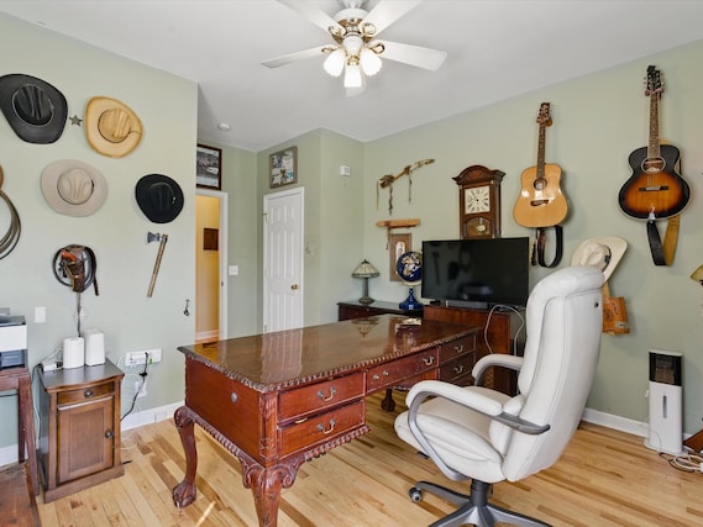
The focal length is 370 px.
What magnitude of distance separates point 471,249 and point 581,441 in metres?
1.61

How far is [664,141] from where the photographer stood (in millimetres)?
2662

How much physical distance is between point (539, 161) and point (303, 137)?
253 centimetres

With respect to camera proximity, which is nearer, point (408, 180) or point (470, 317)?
point (470, 317)

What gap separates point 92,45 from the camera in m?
2.51

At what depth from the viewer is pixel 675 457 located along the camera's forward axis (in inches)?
94.9

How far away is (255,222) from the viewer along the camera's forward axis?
500 centimetres

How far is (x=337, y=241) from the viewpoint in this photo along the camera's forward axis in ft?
14.1

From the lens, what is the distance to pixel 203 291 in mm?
5738

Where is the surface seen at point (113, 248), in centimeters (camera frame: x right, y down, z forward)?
(-174, -11, 264)

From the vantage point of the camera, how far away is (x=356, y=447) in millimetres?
2481

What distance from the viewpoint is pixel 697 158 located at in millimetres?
2561

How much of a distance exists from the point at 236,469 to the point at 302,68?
286 centimetres

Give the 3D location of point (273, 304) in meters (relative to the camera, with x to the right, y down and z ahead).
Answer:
(-1.02, 0.53, 4.76)

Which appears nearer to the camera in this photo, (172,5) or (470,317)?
(172,5)

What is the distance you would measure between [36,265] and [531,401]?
2.89 metres

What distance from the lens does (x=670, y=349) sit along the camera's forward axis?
8.75 ft

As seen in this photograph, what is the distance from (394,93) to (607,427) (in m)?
3.22

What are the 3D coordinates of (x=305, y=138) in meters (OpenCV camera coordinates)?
(-0.54, -1.46, 4.31)

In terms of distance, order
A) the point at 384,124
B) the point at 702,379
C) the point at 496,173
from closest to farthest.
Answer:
the point at 702,379
the point at 496,173
the point at 384,124

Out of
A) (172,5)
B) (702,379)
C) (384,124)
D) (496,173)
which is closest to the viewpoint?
(172,5)

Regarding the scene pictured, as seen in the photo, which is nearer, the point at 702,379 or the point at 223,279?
the point at 702,379

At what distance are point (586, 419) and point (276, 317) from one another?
3359 mm
